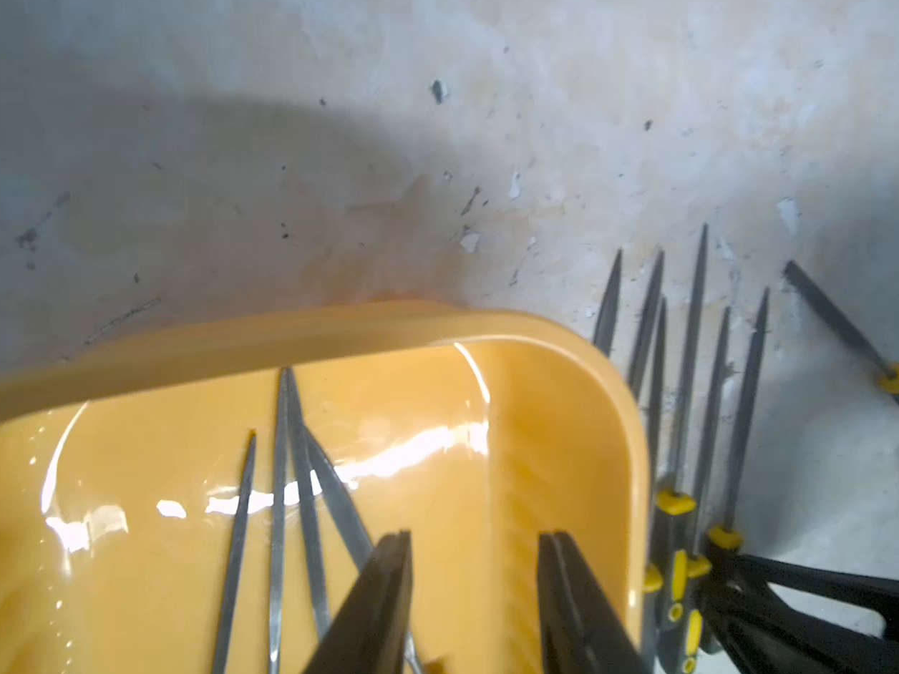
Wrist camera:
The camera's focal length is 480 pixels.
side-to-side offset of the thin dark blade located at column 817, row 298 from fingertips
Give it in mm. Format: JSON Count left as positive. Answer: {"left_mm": -169}
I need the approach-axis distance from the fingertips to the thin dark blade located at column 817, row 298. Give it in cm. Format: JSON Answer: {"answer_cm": 15.3}
